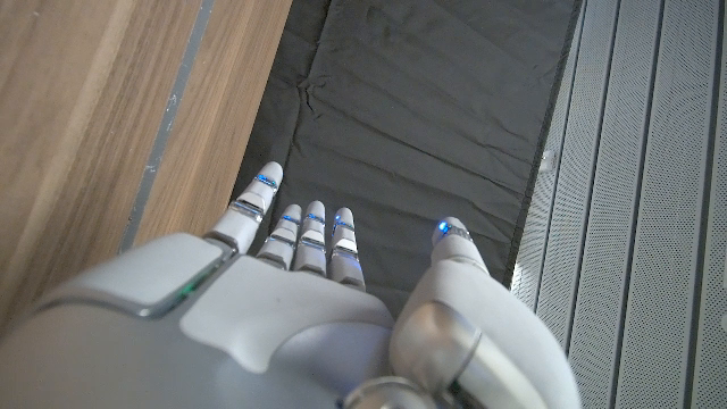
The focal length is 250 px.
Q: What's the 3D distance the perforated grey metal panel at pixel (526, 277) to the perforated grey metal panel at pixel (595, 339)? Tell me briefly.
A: About 42.3 centimetres, straight-line.
